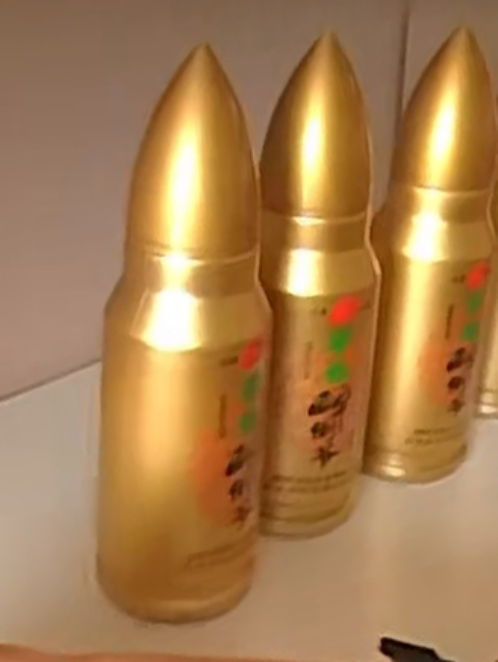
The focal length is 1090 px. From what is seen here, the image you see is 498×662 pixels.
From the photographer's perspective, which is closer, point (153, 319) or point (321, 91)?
point (153, 319)

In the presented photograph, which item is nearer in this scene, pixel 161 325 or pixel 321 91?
pixel 161 325

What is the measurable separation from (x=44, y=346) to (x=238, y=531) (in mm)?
651

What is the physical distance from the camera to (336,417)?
53.6cm

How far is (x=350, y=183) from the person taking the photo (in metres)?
0.54

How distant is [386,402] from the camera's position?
1.955 ft

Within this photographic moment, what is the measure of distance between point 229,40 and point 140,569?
699mm

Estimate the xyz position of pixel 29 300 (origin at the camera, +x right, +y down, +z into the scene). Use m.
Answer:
(-0.208, -0.030, 1.053)

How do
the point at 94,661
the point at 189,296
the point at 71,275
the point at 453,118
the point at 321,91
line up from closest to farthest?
1. the point at 94,661
2. the point at 189,296
3. the point at 321,91
4. the point at 453,118
5. the point at 71,275

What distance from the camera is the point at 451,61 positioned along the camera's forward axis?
1.784 feet

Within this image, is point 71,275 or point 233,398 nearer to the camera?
point 233,398

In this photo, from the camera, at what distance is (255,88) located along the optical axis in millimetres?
1176

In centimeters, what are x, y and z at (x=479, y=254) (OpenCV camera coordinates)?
(12.3, -4.1, 57.4)

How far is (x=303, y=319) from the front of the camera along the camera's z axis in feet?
1.69

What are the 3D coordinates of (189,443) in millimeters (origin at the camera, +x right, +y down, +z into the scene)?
(-24, 47, 459)

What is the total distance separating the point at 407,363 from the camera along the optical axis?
0.58 metres

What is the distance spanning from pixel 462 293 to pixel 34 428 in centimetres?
28.0

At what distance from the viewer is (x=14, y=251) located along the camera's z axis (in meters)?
1.00

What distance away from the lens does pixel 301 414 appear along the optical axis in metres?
0.53

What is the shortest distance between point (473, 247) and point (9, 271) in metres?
0.55

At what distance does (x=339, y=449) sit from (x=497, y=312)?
174 mm

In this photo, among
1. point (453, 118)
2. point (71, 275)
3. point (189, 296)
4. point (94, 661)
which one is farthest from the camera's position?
point (71, 275)

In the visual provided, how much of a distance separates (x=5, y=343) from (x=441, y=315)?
593mm
